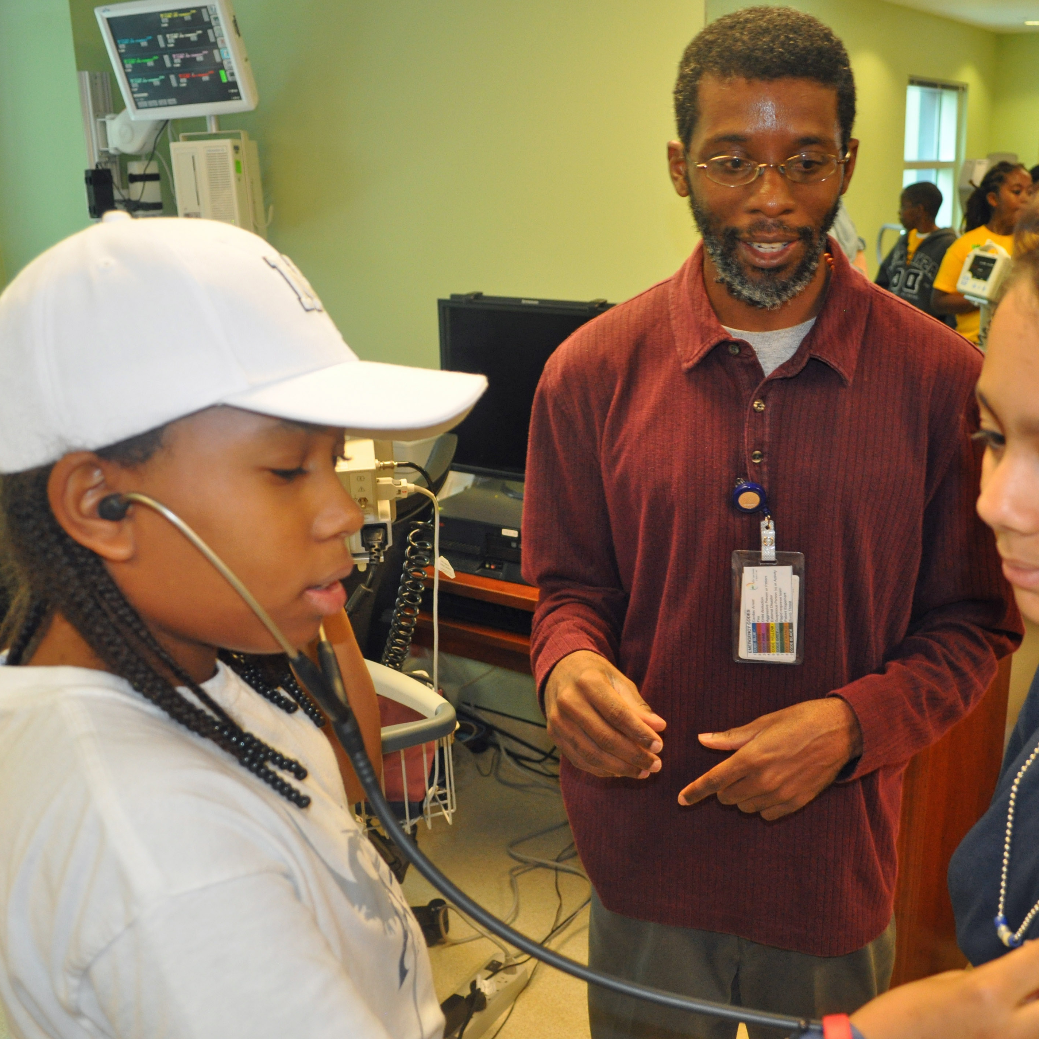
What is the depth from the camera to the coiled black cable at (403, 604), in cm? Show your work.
Opposite edges: (425, 523), (394, 668)
Real size parallel to the image plane ≈ 26.4 cm
Apparent size = √((425 - 394)² + (668 - 523)²) = 148 px
Focal length ≈ 1070 px
Depth = focal length · real size / apparent size = 1070 · 26.4 / 148 = 190.9 cm
